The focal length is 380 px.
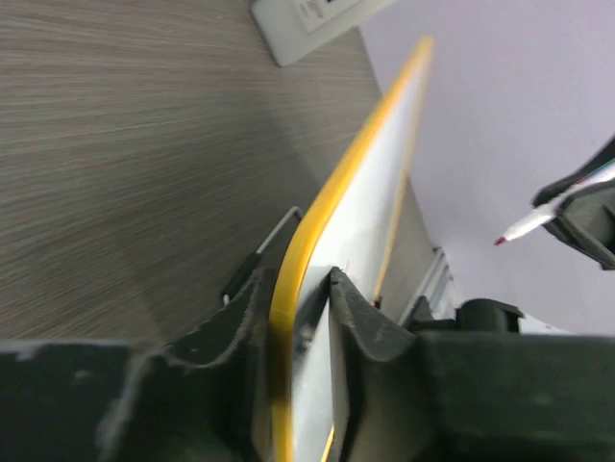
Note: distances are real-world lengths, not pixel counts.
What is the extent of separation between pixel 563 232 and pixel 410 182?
1.690 ft

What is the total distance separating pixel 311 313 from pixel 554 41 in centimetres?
71.8

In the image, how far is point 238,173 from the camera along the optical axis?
0.351m

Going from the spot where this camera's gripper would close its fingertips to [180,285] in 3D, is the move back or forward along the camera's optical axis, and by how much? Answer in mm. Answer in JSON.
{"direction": "forward", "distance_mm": 124}

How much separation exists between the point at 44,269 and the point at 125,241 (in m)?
0.051

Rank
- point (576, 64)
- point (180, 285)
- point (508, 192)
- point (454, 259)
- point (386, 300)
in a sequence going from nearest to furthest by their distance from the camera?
point (180, 285) < point (386, 300) < point (576, 64) < point (508, 192) < point (454, 259)

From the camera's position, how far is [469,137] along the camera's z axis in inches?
28.18

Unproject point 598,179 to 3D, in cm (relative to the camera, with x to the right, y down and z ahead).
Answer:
(18.7, -3.5, 24.1)

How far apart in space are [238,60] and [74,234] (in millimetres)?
254

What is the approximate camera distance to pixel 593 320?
0.719 m

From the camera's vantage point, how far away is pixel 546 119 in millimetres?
650

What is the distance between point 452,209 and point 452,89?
0.762ft

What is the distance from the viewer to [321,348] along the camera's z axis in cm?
14.8

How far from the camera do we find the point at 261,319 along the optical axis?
96 millimetres

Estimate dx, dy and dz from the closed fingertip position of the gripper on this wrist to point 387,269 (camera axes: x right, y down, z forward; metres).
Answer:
(0.124, 0.037, 0.428)

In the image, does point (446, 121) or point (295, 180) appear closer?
point (295, 180)

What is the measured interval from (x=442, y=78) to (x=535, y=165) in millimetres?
233

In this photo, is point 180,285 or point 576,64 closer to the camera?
point 180,285

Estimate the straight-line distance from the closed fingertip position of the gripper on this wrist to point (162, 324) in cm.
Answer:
14.9

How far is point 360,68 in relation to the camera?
68.1 cm

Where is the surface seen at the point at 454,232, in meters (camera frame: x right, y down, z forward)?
(0.305, -0.001, 0.789)

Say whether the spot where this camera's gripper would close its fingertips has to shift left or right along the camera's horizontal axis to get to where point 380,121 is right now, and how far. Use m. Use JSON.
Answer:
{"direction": "right", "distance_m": 0.038}

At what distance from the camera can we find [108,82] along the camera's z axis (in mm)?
261

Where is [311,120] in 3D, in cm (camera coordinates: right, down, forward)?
(0.4, -14.5, 48.8)

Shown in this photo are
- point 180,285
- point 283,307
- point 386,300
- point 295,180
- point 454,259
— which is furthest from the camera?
point 454,259

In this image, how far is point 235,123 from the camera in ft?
1.191
